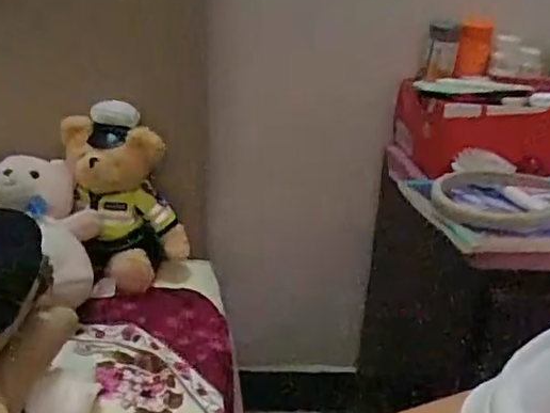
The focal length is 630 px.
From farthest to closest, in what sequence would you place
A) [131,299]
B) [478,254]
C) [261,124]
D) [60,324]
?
1. [261,124]
2. [131,299]
3. [478,254]
4. [60,324]

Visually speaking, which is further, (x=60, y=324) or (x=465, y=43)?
(x=465, y=43)

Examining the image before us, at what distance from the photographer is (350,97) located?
1148 millimetres

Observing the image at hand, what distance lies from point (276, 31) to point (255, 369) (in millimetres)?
869

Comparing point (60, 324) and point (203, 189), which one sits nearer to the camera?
point (60, 324)

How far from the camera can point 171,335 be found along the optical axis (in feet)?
2.683

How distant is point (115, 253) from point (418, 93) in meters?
0.515

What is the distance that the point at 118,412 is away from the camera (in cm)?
67.4

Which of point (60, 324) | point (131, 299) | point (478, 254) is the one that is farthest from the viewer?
point (131, 299)

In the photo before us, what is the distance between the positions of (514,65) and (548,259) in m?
0.518

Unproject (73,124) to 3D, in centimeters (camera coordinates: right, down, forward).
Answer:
(-29.3, -11.9, 89.7)

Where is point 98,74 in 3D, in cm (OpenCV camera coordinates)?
(-23.2, -17.4, 81.6)

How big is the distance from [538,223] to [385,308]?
21.0 centimetres

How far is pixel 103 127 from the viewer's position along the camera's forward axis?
35.13 inches

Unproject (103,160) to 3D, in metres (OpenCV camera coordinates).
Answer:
(-0.235, -0.063, 0.854)

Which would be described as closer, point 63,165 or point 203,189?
point 63,165

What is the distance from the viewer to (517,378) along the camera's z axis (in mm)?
342

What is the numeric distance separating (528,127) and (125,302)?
644 millimetres

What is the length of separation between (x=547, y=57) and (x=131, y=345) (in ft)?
3.032

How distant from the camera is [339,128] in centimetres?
124.7

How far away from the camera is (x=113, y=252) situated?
2.980 ft

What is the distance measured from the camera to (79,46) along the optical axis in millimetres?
768

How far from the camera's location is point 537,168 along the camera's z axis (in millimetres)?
991
